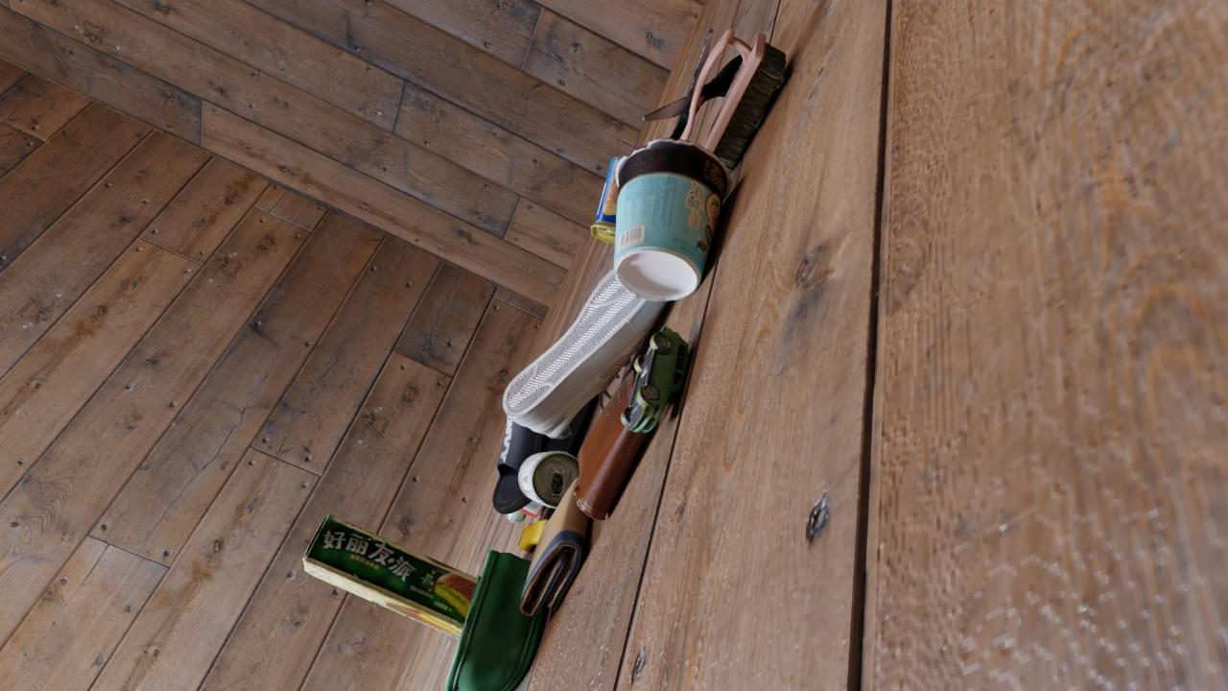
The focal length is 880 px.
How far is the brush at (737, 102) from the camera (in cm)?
86.4
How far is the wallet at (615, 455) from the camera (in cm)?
76.4
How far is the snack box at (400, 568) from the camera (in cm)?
105.0
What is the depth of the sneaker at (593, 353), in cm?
93.1
